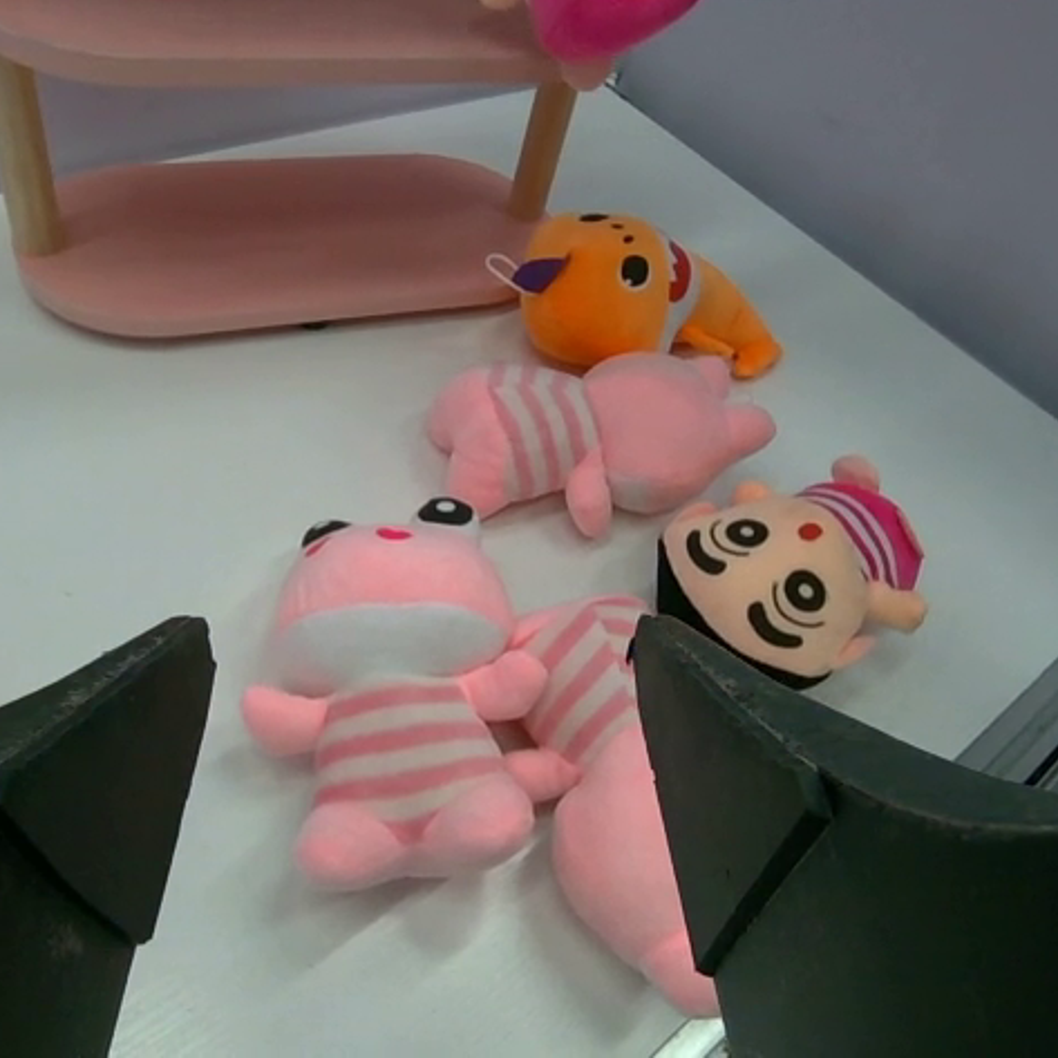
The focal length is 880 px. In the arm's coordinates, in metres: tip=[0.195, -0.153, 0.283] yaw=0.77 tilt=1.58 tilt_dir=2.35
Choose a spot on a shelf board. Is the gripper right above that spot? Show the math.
Shelf board: at (108, 34)
Where the gripper would land: (336, 993)
Gap right in the image ≈ -0.158 m
Gap up in the image ≈ 0.383 m
Image right, in the arm's axes = (cos(yaw), sin(yaw)) = (cos(0.77), sin(0.77)) = (0.718, 0.696)
Image up, in the arm's axes = (-sin(yaw), cos(yaw)) = (-0.696, 0.718)
Move = gap right · image right + gap up · image up = -0.158 · (0.718, 0.696) + 0.383 · (-0.696, 0.718) = (-0.380, 0.165) m
New position = tip + move = (0.195, -0.153) + (-0.380, 0.165) = (-0.185, 0.012) m
Distance to move = √((-0.380)² + 0.165²) = 0.414 m
Lined up (within 0.02 m)? 0.414 ≥ 0.02, so no
